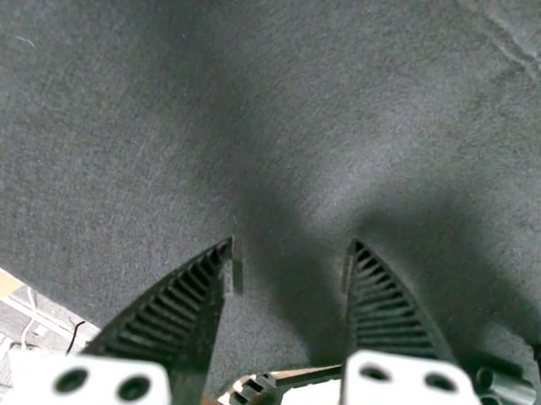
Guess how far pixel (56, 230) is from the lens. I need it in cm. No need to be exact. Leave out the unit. 24
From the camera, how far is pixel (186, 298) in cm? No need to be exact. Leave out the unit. 10
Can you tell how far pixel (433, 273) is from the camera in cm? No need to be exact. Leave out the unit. 24
